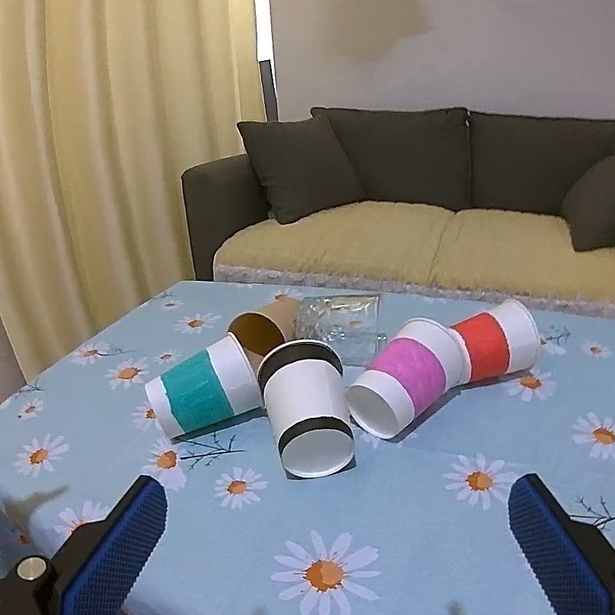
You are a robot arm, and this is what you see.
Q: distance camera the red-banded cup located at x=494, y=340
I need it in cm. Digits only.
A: 36.9
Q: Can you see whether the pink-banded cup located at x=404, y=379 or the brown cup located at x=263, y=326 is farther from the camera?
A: brown cup
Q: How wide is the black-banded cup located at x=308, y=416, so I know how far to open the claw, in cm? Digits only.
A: 6.0
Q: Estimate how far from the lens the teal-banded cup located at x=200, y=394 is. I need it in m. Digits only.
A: 0.339
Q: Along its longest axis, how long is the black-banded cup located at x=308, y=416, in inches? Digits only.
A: 4.3
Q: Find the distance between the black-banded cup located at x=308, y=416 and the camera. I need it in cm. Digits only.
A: 29.1
